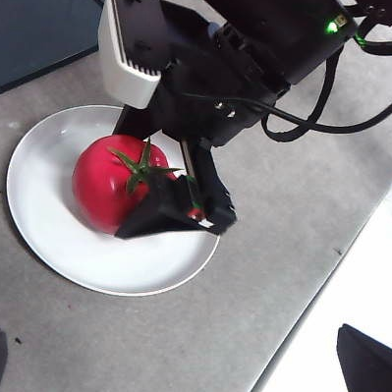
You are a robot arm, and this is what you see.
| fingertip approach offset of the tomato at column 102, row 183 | 21.4 cm |
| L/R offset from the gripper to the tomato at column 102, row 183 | Left: 5.3 cm |
